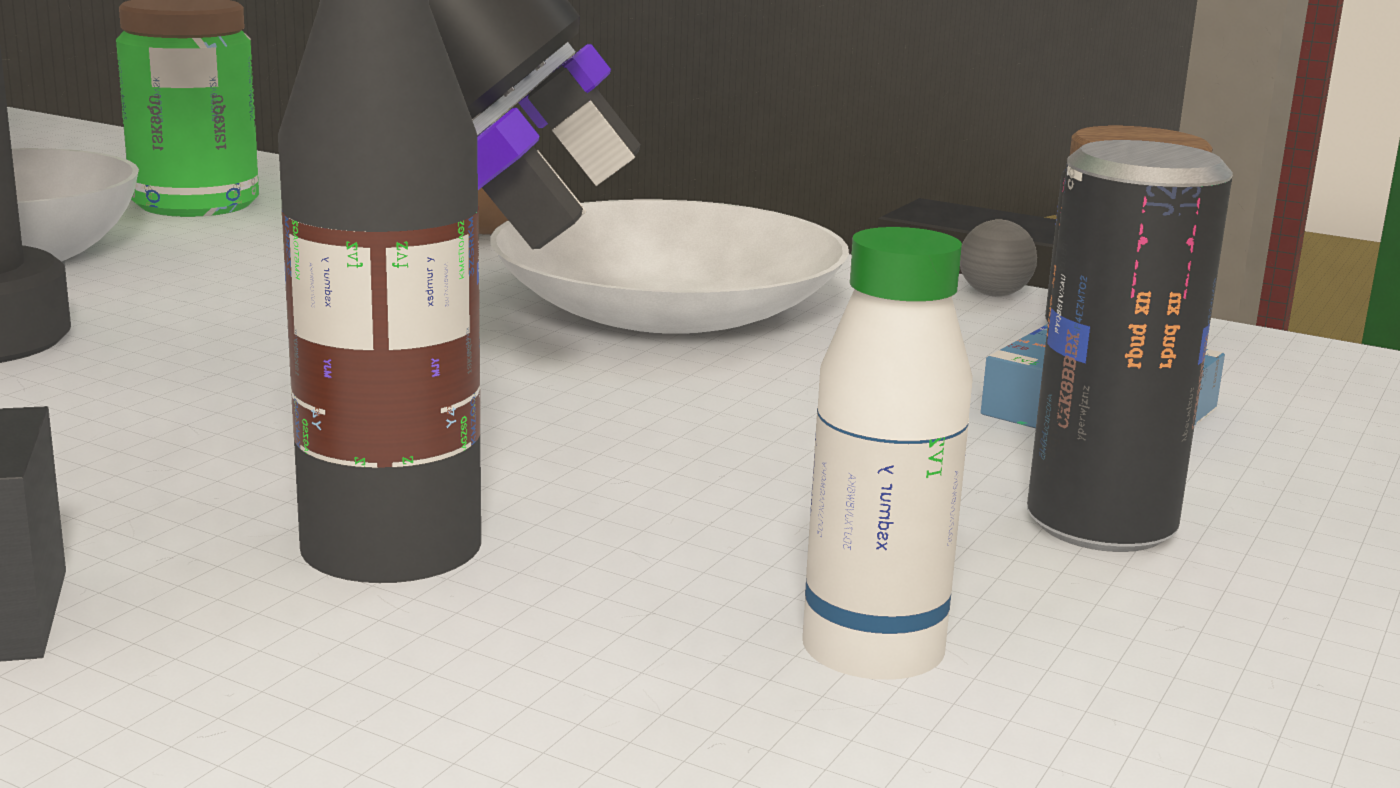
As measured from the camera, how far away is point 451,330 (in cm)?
50.0

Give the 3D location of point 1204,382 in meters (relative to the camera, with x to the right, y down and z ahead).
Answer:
(0.209, -0.005, 0.673)

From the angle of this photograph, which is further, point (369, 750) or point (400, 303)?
point (400, 303)

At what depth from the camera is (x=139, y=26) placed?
0.904 metres

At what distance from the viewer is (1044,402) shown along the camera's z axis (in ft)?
1.836

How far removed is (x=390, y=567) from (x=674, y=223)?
15.50 inches

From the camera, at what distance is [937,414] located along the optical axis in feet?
1.460

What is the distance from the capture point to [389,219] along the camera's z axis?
47.7cm

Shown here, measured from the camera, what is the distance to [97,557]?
526 mm

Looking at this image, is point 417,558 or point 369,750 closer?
point 369,750

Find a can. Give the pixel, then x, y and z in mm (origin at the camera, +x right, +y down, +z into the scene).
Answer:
(1126, 341), at (139, -17, 529)

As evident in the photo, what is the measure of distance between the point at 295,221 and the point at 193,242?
0.435 metres

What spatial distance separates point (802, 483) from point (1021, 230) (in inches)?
11.26

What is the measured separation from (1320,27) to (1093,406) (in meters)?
2.006

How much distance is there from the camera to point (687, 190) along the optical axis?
401.6 cm

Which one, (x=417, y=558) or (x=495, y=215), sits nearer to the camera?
(x=417, y=558)

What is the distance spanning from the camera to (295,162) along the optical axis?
1.569 ft

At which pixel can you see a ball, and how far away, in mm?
(998, 258), 824 mm

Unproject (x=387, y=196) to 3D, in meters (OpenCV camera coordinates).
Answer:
(-0.091, -0.058, 0.474)
